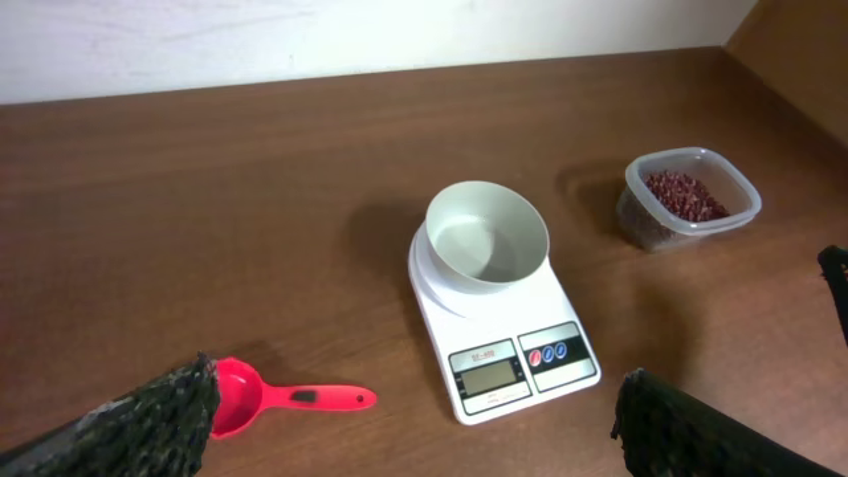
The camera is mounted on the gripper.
Operator: Robot, how far forward along the gripper's pointing direction is the scoop near (248, 395) from your fingertips?
Robot: Estimated 188 mm.
Operator: Robot, how far forward along the gripper's pointing direction is the scale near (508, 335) from your fingertips?
Robot: Estimated 261 mm.
Operator: Give me the side offset to the scale, measured from the fingertips.
Robot: Estimate: 81 mm right.
Operator: Identify whether the scoop near (248, 395) is left or right of the gripper in the image.
Robot: Left, judging by the image.
Operator: My camera shows the scoop near (248, 395); should I move up or down in this frame to point straight at it?
Robot: Down in the wrist-cam view.
